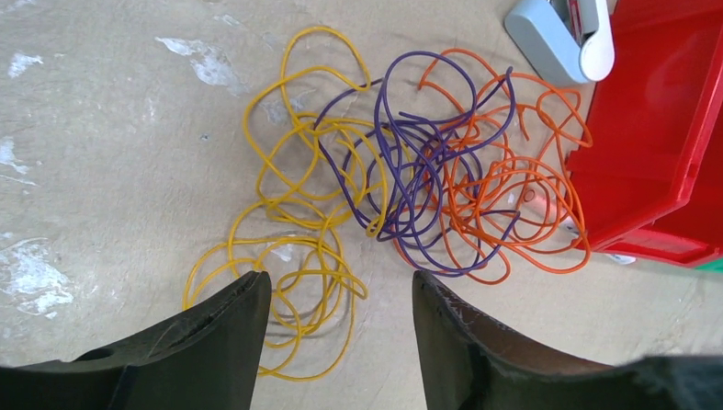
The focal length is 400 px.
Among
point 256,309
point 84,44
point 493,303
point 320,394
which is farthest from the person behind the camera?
point 493,303

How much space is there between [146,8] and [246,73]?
4.8cm

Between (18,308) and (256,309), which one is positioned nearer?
(256,309)

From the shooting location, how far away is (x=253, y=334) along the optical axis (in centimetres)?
12.1

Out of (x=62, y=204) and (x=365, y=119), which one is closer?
(x=62, y=204)

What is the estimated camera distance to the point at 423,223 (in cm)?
24.1

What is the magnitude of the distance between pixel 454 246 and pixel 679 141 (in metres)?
0.133

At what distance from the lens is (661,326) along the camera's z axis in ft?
1.138

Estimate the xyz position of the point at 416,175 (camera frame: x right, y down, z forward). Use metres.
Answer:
(0.029, -0.016, 0.211)

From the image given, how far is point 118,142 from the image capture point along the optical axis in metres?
0.177

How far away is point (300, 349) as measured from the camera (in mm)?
226

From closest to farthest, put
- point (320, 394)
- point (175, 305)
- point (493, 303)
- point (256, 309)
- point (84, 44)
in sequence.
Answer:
1. point (256, 309)
2. point (84, 44)
3. point (175, 305)
4. point (320, 394)
5. point (493, 303)

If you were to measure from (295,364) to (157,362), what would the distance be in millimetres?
174

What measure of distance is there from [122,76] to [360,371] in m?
0.203

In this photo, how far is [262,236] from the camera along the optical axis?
0.680 ft

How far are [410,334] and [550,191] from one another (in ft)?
0.447

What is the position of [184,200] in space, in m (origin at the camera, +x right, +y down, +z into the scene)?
(-0.086, -0.002, 0.191)

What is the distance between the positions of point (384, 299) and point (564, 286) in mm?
149

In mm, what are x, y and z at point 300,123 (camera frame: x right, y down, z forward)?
(-30, -40, 193)

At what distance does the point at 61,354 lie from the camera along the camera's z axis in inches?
7.16

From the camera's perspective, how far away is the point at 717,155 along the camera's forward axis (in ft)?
0.929

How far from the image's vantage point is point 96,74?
170 mm

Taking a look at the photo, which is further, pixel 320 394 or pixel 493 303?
pixel 493 303
